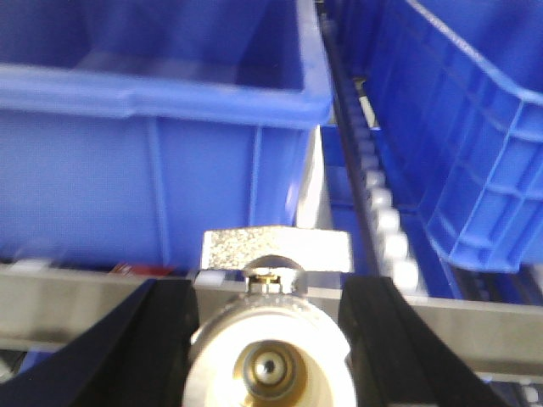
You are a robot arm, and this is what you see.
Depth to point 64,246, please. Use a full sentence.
Seen from the camera, point 64,246 lies at a depth of 32.2 cm.
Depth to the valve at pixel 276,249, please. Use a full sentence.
Seen from the camera, the valve at pixel 276,249 lies at a depth of 10.0 cm.
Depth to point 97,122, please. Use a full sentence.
Seen from the camera, point 97,122 lies at a depth of 24.8 cm.
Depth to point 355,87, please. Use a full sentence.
Seen from the camera, point 355,87 lies at a depth of 65.0 cm.
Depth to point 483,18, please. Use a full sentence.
Seen from the camera, point 483,18 lies at a depth of 63.1 cm.
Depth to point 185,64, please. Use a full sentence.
Seen from the camera, point 185,64 lies at a depth of 66.3 cm.
